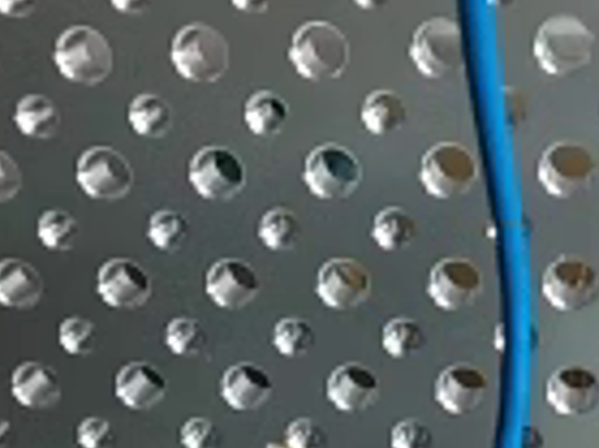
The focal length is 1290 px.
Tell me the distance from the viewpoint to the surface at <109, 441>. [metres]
0.252 metres
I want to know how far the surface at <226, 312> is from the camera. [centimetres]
23.6 centimetres
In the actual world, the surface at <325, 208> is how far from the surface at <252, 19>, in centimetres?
3.3 centimetres
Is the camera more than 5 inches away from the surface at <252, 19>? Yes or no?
Yes
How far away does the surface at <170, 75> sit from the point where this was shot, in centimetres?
22.6 centimetres
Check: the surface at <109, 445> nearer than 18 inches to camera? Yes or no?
Yes
